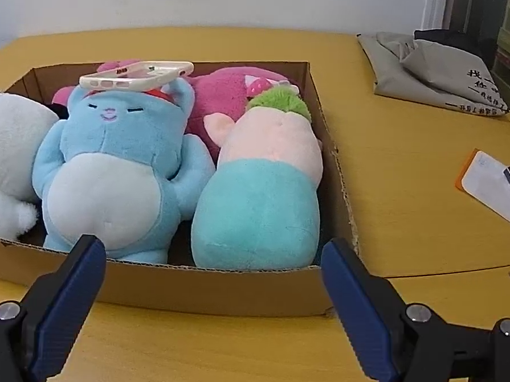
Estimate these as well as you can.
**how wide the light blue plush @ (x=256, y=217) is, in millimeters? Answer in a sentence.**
The real width of the light blue plush @ (x=256, y=217) is roughly 87 mm.

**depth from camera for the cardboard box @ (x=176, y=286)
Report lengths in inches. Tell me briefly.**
The depth of the cardboard box @ (x=176, y=286) is 9.2 in.

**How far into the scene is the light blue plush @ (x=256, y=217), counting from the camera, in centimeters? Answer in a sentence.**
The camera sees the light blue plush @ (x=256, y=217) at a depth of 21.8 cm.

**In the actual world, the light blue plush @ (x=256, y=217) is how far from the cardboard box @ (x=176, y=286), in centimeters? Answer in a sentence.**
A string stretched from the light blue plush @ (x=256, y=217) to the cardboard box @ (x=176, y=286) would measure 7.7 cm.

